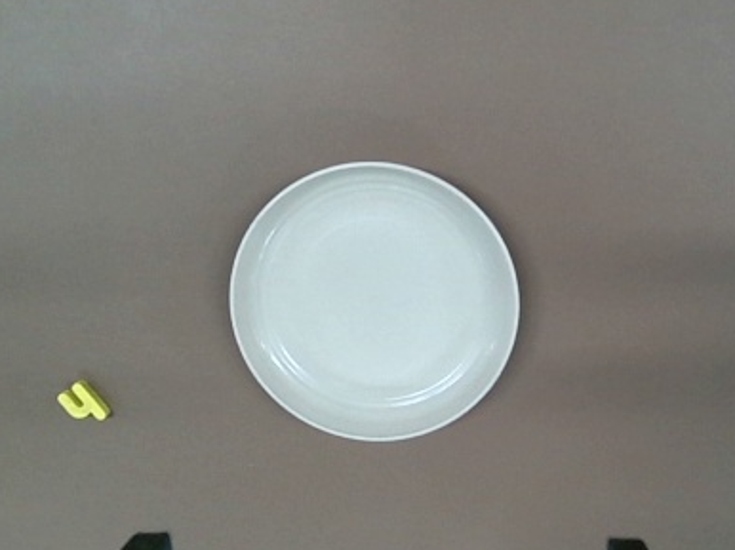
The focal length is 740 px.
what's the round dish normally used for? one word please serving
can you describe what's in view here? a round, pale, glossy plate sits empty near the middle of a plain brownish-grey surface. off to the lower left there's a small yellow piece shaped like a letter or number. two dark gripper tips poke in at the bottom edge.
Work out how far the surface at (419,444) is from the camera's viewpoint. 21.9 inches
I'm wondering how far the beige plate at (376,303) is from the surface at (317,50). 7.0 inches
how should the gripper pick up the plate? grip it gently by the raised rim and keep it level, since it could be breakable.
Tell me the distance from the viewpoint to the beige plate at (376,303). 20.9 inches
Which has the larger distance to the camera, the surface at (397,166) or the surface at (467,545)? the surface at (467,545)
